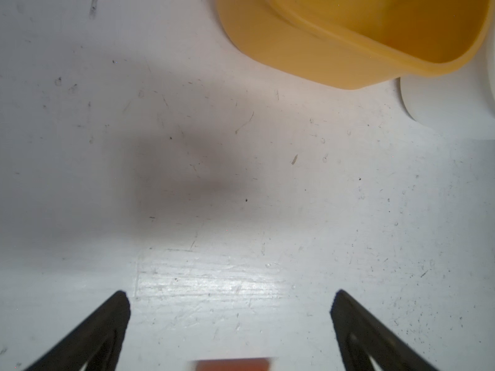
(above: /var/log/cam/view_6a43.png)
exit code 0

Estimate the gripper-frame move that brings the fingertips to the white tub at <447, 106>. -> right: 16.7 centimeters; up: 6.4 centimeters; forward: 10.1 centimeters
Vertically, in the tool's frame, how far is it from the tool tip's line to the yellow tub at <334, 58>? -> up: 9.3 centimeters
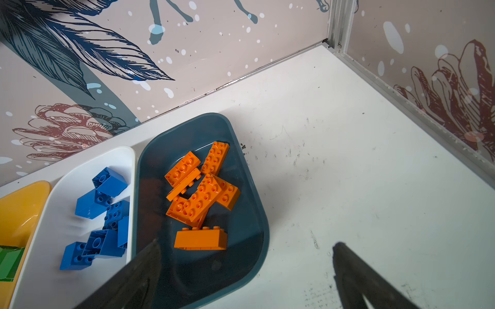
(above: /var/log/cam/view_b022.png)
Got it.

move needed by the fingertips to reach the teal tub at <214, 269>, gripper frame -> left: 4.2 centimeters; down: 15.0 centimeters; forward: 8.0 centimeters
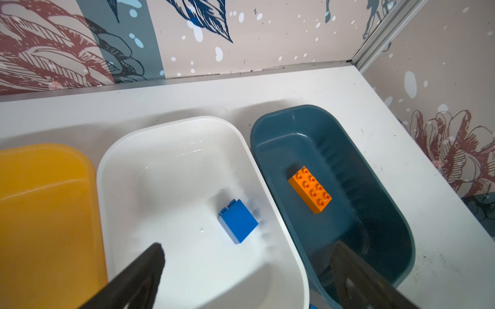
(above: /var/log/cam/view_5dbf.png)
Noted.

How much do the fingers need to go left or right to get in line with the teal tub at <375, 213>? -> right: 19.8 centimeters
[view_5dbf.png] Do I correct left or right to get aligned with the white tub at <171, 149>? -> left
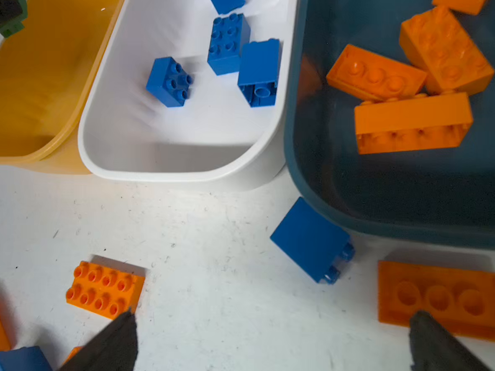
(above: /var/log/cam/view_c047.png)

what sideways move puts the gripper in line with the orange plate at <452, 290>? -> right: 10.0 centimeters
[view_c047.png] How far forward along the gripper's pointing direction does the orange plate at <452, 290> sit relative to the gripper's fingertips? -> 4.6 centimeters
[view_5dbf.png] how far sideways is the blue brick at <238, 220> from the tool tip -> left: 0.8 centimeters
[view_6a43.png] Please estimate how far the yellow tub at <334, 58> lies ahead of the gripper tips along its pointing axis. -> 6.9 centimeters
